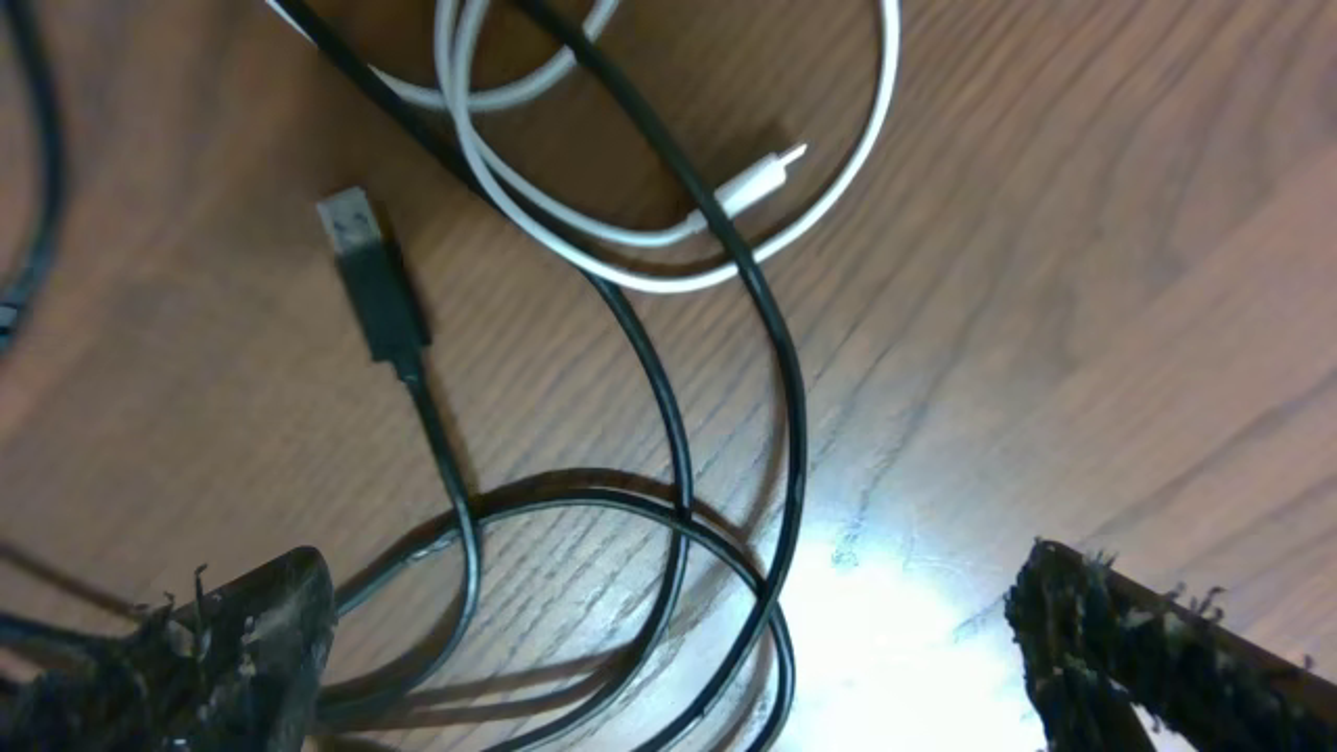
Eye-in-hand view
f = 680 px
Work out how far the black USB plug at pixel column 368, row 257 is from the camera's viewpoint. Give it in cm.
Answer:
15.7 centimetres
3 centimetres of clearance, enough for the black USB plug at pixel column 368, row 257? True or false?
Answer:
True
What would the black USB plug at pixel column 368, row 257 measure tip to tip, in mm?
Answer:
43 millimetres
